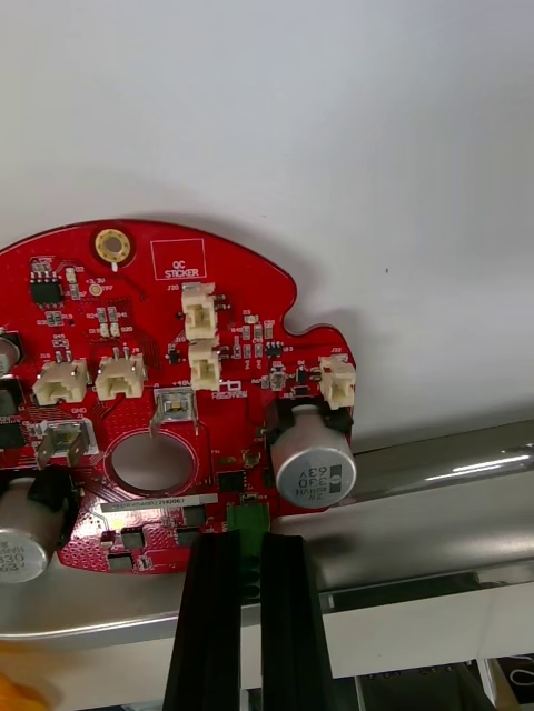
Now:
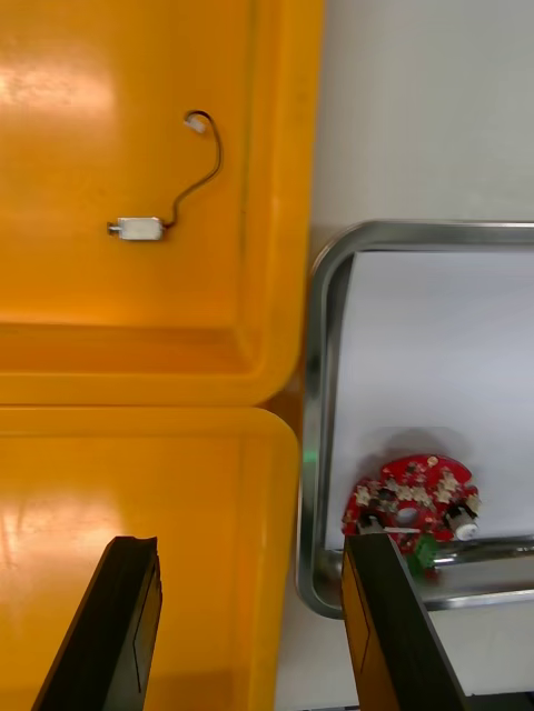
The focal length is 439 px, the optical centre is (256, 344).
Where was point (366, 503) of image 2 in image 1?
out of view
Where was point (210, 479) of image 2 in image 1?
out of view
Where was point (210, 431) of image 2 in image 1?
out of view
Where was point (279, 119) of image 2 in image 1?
out of view
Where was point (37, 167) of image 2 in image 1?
out of view
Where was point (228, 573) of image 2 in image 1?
out of view
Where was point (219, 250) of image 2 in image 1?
out of view
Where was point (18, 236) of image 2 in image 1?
out of view
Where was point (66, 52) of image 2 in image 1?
out of view
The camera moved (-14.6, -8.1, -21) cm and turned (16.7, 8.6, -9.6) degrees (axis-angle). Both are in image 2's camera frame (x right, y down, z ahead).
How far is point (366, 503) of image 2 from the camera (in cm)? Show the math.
Match in image 1: out of view, so can't triangulate
Depth by eye ≈ 28.5 cm
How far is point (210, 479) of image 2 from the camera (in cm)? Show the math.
Match in image 1: out of view, so can't triangulate
Depth by eye ≈ 28.1 cm
